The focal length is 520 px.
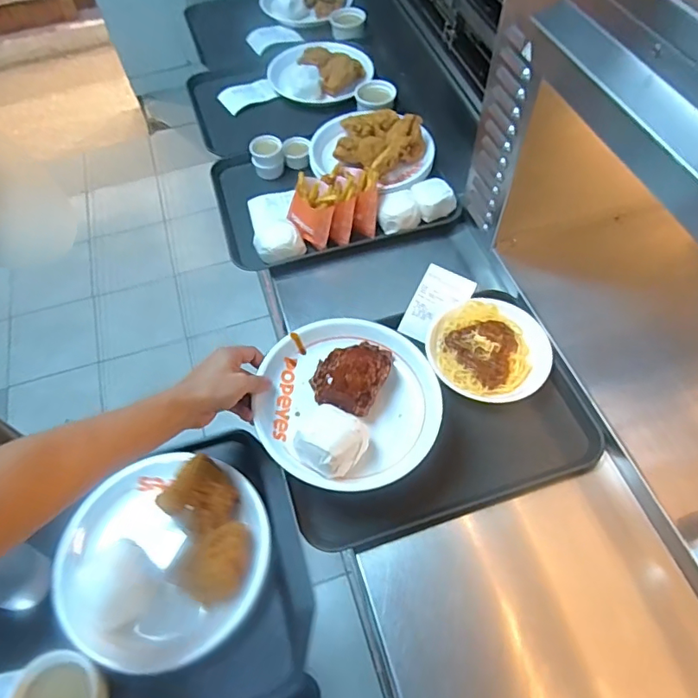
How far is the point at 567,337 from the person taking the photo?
2.479 feet

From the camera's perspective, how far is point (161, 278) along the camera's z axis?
1.874 m

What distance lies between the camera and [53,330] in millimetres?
1752

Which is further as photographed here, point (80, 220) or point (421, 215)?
point (80, 220)

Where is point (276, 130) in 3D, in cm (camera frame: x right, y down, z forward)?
(-14.9, -44.5, 106.5)

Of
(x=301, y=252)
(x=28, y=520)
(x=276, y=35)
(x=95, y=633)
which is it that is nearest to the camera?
(x=28, y=520)

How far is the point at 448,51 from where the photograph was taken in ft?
3.636

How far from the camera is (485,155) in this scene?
76.4 centimetres

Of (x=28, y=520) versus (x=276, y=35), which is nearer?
(x=28, y=520)

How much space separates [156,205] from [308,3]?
3.485 feet

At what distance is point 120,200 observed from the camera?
6.763 feet

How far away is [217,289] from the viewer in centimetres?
181.8

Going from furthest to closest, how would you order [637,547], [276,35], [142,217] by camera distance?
[142,217]
[276,35]
[637,547]

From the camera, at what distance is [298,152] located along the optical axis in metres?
0.979

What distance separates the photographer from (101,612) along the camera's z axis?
20.54 inches

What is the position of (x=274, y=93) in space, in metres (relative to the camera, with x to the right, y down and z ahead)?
(-0.156, -0.534, 1.092)

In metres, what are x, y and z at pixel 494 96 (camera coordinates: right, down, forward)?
(0.193, -0.335, 0.693)

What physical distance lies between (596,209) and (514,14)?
37.3 centimetres

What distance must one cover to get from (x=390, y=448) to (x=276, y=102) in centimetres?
81.1

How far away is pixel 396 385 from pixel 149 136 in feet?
6.985

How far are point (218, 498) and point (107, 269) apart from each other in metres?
1.575

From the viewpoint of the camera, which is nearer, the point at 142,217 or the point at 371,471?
the point at 371,471

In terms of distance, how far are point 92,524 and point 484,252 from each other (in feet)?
2.210
